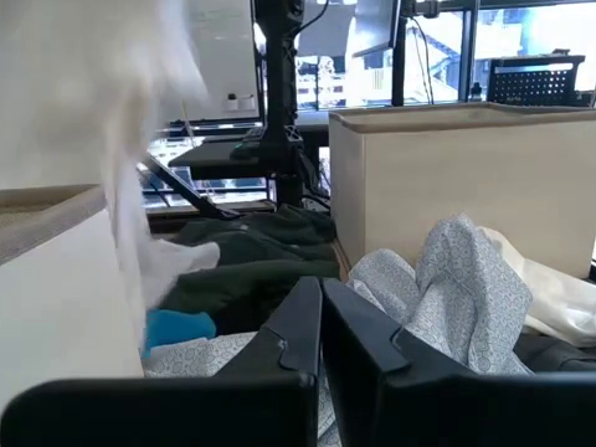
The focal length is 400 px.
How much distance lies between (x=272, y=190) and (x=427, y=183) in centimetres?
39.9

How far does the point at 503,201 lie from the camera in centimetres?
46.6

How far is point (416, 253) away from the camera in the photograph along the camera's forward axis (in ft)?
1.582

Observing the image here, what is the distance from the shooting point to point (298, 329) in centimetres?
7.3

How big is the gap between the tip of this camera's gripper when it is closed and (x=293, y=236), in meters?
0.519

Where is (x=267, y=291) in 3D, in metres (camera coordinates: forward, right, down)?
(0.457, -0.035, 0.077)

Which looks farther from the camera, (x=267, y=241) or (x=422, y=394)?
(x=267, y=241)

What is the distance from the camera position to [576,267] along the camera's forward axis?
0.506 meters

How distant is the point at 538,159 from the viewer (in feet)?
1.478

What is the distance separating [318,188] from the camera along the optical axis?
84.1 centimetres

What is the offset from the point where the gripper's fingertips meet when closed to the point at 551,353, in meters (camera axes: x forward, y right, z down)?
(0.231, 0.205, 0.090)

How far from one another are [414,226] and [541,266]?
0.163 metres

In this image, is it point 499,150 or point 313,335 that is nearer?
point 313,335

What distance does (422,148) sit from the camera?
0.437 m

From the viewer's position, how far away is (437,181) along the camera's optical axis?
0.452 metres

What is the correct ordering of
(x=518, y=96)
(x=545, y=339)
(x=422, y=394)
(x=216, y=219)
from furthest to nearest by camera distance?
(x=518, y=96) > (x=216, y=219) > (x=545, y=339) > (x=422, y=394)

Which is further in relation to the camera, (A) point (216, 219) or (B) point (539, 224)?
(A) point (216, 219)

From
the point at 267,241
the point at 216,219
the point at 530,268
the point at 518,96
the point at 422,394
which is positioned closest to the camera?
the point at 422,394

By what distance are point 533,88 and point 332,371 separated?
2.729 m

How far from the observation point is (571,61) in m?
2.268

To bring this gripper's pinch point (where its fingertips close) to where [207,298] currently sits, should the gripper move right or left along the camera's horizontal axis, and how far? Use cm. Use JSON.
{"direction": "left", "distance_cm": 10.3}

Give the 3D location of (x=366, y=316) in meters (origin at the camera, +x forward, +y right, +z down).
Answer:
(0.080, 0.014, 0.018)

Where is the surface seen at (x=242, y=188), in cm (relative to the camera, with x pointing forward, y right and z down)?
(133.5, -18.5, -11.7)

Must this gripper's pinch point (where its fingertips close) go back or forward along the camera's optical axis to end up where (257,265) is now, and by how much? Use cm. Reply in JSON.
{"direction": "forward", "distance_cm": 36.7}

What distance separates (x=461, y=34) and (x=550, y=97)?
1.426 meters

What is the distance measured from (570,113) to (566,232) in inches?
5.57

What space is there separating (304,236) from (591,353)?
1.242ft
